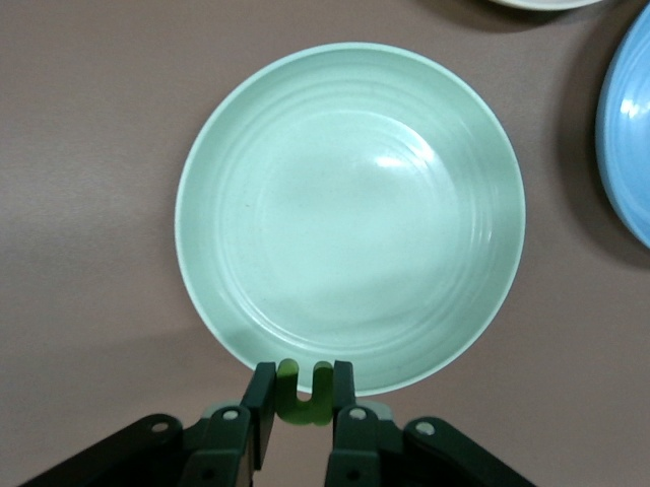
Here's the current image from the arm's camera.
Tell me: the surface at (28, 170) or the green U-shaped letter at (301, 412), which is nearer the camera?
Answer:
The green U-shaped letter at (301, 412)
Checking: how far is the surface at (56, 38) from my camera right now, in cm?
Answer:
21.0 cm
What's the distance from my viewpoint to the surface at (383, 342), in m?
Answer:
0.251 m
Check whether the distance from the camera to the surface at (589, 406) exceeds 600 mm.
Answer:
Nope
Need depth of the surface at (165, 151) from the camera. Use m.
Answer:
0.226 m
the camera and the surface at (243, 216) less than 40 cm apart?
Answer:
Yep
